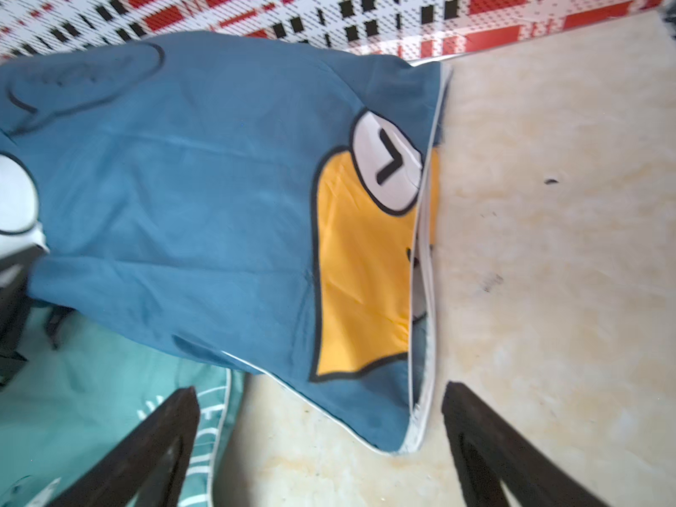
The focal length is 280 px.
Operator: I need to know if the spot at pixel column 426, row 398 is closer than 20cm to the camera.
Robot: no
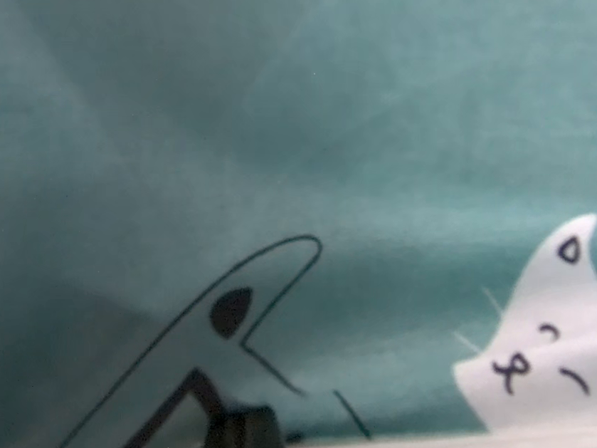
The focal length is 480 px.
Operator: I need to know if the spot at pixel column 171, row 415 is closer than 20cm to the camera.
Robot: yes
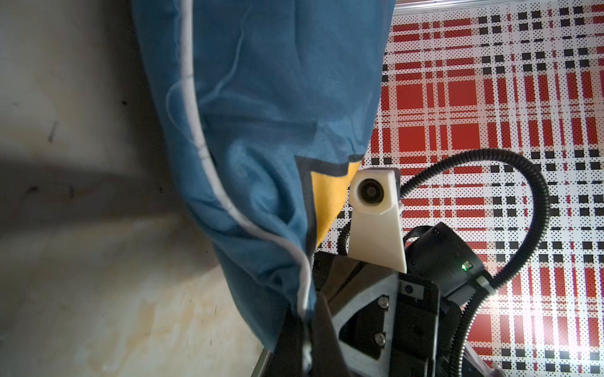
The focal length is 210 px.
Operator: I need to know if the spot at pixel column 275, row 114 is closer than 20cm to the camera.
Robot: yes
